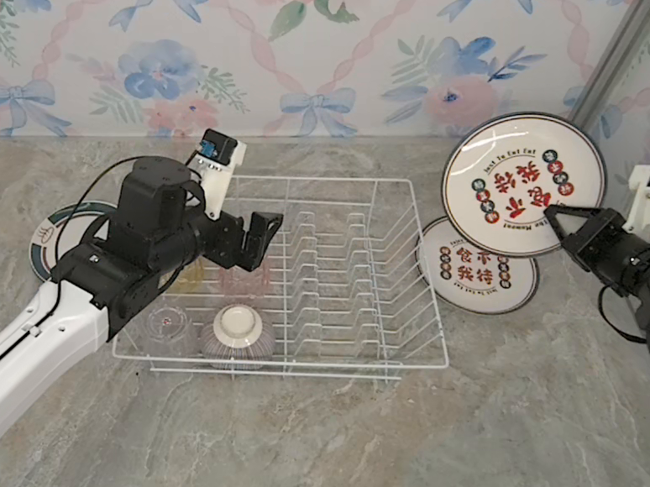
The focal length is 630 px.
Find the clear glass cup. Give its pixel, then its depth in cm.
(166, 322), 86.1 cm
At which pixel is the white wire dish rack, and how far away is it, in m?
(341, 284), 1.025 m
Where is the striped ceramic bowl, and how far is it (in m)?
(238, 327), 0.893 m
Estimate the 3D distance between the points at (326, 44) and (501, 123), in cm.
36.3
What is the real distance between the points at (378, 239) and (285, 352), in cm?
27.5
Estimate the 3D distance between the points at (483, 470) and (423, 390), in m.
0.128
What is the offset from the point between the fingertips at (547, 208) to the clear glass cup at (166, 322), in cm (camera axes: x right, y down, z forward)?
-49.6, 15.7, 5.5
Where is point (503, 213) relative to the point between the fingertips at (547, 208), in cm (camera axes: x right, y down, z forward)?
-4.5, 0.7, 2.9
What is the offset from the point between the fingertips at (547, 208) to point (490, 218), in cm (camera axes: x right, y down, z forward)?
-6.0, 1.4, 3.6
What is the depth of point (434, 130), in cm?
127.9
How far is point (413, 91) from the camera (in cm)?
118.1
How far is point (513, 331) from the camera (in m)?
0.973
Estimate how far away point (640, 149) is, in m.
1.062
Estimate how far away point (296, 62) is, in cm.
112.7
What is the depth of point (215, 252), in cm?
70.8
